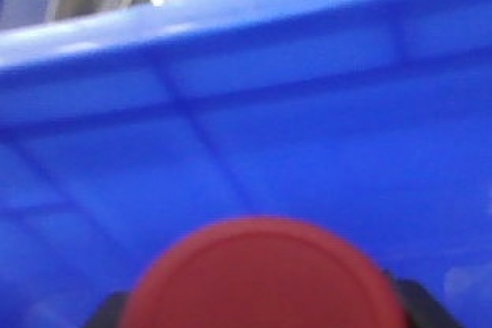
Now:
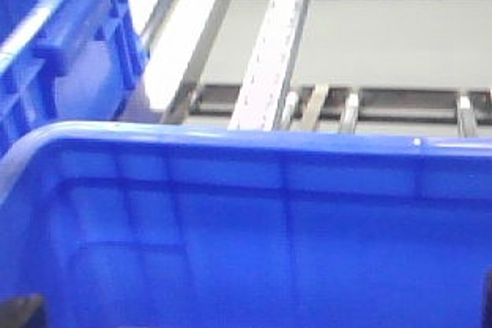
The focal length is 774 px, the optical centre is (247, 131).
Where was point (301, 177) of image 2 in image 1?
[201, 76]
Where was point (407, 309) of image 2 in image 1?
[432, 209]
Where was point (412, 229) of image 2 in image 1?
[408, 109]
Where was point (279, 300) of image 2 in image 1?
hidden
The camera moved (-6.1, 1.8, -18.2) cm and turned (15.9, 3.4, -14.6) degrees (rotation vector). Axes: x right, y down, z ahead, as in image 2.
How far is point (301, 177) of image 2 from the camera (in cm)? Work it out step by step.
Match in image 1: (201, 76)
Lens distortion: small
With the camera's turn undone = (201, 76) rotated by (-15.9, -3.4, 14.6) degrees = (142, 275)
Disparity in x = 142 - 301 = -159 px
Pixels from centre = 142 - 247 = -105 px
Depth = (focal length * move right - pixels from centre * move ahead) / disparity = (774 * (-6.1) - (-105) * (-18.2)) / (-159) = (-4721.4 - 1911) / (-159) = -6632.4 / (-159) = 41.7 cm
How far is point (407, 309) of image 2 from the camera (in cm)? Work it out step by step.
Match in image 1: (432, 209)
Lens distortion: small
With the camera's turn undone = (432, 209) rotated by (-15.9, -3.4, 14.6) degrees = (341, 476)
Disparity in y = 476 - 309 = 167 px
Pixels from centre = 476 - 131 = 345 px
Depth = (focal length * move down - pixels from centre * move ahead) / disparity = (774 * 1.8 - 345 * (-18.2)) / 167 = (1393.2 - (-6279)) / 167 = 7672.2 / 167 = 45.9 cm
